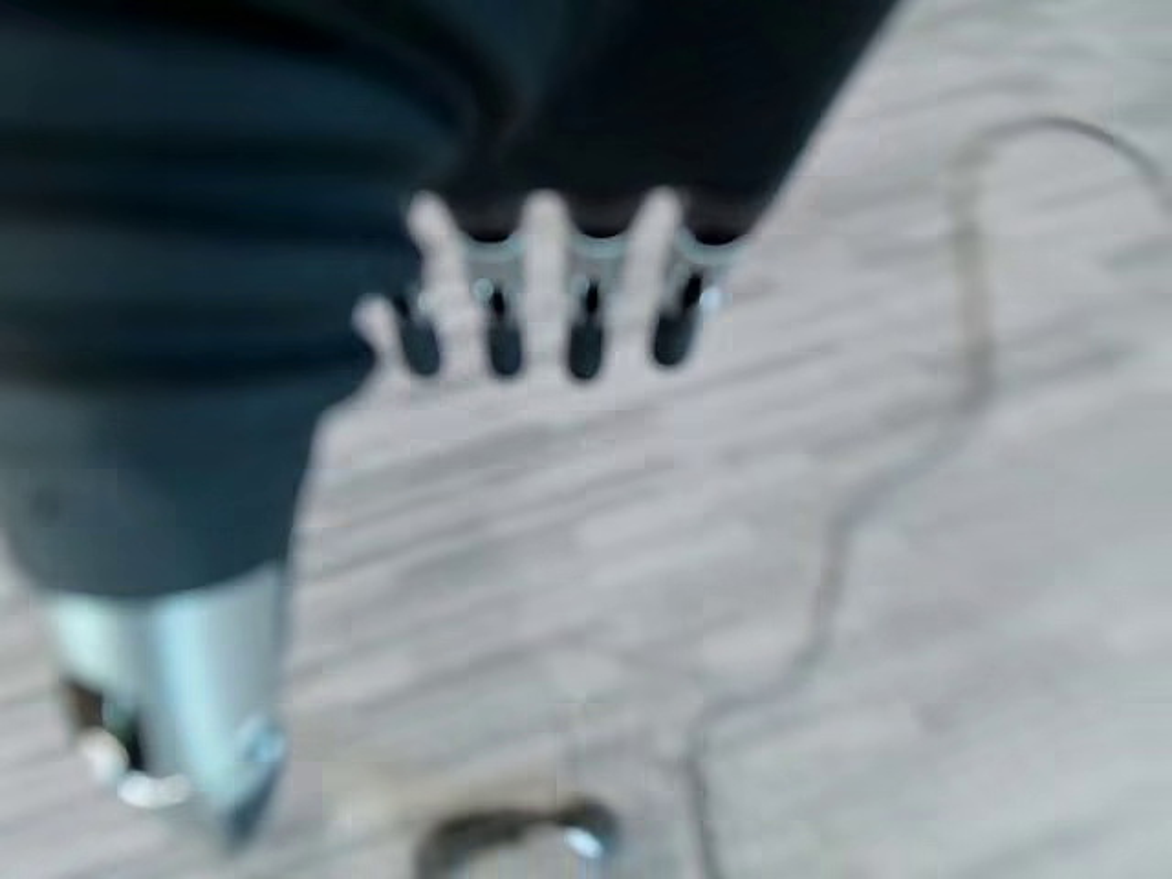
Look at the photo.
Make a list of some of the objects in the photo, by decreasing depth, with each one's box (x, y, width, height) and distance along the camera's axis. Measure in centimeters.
- thin gray cable: [679, 115, 493, 764]; 64.7 cm
- black curved metal object: [414, 798, 207, 81]; 53.7 cm

